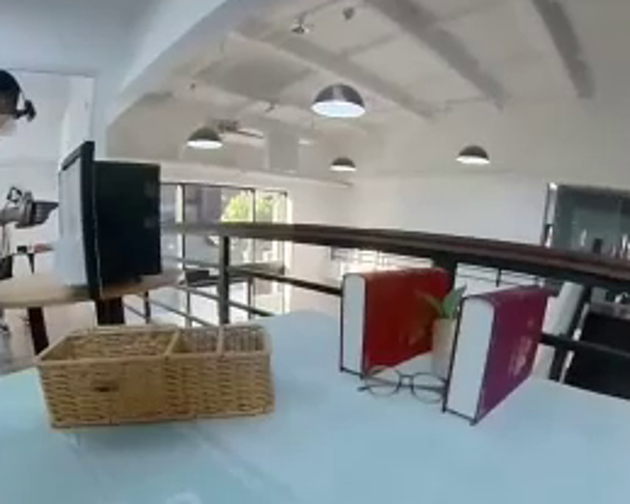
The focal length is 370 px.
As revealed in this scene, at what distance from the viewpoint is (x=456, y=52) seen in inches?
171.04

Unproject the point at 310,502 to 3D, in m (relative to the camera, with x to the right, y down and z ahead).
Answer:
(-0.013, 0.228, 0.290)

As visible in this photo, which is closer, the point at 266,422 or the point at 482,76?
the point at 266,422

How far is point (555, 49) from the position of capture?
3.81 metres

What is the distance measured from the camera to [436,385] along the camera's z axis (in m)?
0.53

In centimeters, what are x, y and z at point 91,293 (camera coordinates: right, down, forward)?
(-67.6, 9.6, 106.3)

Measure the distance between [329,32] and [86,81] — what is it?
252.2 centimetres

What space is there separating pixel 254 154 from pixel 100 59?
3100 millimetres

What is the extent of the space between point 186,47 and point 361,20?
2.27 metres

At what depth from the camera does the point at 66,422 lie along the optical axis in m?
0.41

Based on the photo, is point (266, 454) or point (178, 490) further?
point (266, 454)

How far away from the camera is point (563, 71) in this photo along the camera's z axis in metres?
4.10

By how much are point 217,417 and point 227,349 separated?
10.5 cm

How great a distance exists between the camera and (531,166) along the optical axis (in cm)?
517.5

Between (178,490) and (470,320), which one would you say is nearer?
(178,490)

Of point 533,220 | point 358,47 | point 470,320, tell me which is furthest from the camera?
point 533,220

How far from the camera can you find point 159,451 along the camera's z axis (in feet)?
1.22

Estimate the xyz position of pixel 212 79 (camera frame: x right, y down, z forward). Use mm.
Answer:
(-1310, -2195, 4705)

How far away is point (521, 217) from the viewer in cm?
535.0

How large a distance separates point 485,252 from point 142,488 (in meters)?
0.91

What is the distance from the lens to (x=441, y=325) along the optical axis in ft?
1.96

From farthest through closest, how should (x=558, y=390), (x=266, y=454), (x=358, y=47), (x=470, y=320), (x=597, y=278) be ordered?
(x=358, y=47), (x=597, y=278), (x=558, y=390), (x=470, y=320), (x=266, y=454)

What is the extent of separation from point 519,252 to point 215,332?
2.473ft
